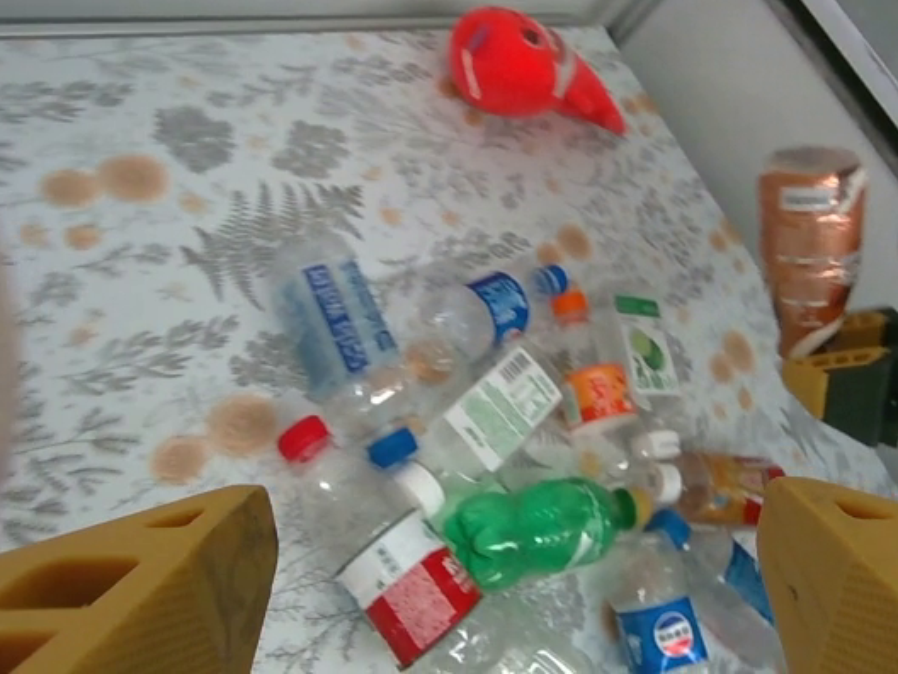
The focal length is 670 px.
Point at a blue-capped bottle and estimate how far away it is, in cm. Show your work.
Location: (648, 593)
Edges: (618, 618), (690, 597)
Size in pixels = √((690 - 618)² + (618 - 597)²) = 75 px
Physical size ≈ 5.3 cm
Distance from the camera = focal length · physical size / size in pixels = 670 · 5.3 / 75 = 47.3 cm
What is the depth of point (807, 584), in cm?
8.0
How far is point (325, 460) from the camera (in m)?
0.440
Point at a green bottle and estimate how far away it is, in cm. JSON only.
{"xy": [550, 528], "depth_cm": 44.5}
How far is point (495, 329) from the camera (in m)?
0.505
